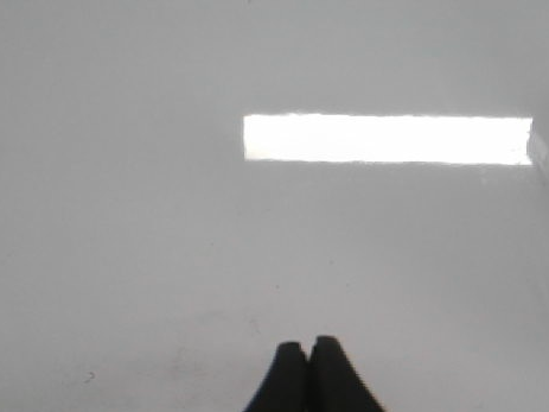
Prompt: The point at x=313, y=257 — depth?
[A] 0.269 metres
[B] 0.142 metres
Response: A

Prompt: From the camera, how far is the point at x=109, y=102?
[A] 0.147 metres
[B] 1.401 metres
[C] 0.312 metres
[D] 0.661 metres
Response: C

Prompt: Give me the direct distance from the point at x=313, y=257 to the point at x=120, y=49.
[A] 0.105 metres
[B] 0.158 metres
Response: B

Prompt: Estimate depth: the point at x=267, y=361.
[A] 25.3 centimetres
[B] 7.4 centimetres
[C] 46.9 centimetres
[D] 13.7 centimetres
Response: A

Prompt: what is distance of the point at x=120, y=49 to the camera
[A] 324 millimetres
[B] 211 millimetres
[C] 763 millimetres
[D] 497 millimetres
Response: A

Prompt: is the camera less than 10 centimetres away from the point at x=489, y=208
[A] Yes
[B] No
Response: B

